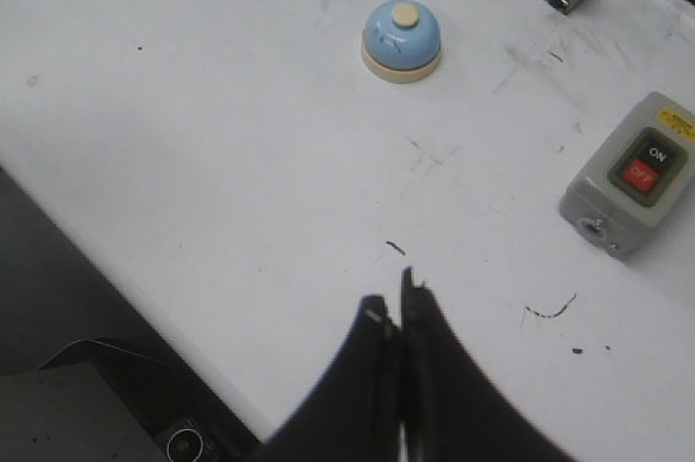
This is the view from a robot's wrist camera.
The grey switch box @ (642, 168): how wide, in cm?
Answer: Close to 5.5 cm.
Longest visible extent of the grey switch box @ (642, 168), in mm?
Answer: About 107 mm.
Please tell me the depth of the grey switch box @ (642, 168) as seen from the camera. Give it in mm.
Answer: Around 378 mm.
